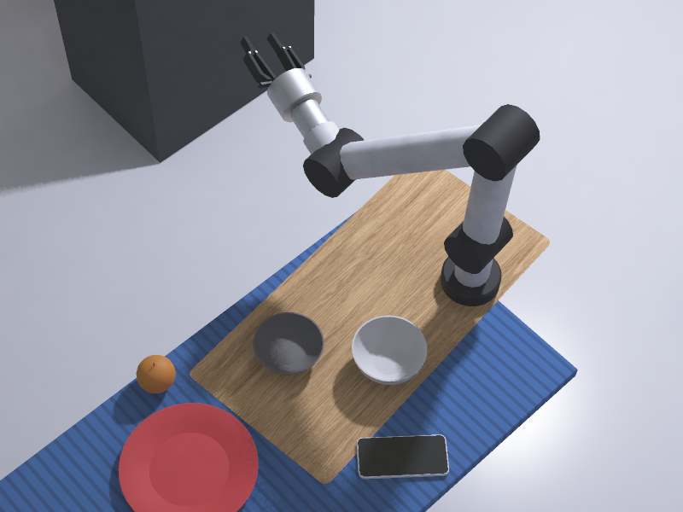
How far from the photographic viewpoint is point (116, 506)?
2.226 meters

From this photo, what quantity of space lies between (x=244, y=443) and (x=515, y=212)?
4.627 ft

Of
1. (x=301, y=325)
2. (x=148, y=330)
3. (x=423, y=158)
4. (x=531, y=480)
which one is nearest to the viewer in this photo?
(x=423, y=158)

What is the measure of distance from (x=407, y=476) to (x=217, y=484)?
1.098ft

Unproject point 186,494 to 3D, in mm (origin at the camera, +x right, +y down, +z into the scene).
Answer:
(-270, 416, 2237)

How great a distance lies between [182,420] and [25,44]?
1815 millimetres

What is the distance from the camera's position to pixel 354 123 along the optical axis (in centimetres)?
361.0

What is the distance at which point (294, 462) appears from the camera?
2.278 metres

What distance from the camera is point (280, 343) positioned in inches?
94.66

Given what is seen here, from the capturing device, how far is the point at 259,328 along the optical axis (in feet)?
7.820

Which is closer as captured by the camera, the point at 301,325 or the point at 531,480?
the point at 301,325

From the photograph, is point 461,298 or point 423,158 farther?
point 461,298

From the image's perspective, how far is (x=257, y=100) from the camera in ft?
11.966

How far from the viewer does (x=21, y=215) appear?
3.412 metres

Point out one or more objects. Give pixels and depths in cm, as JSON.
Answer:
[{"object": "plate", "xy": [189, 462], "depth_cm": 227.0}]

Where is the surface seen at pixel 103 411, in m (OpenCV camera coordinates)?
(-0.430, 0.282, 2.324)

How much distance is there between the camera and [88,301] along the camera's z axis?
10.735 feet

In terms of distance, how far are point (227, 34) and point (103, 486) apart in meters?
1.479
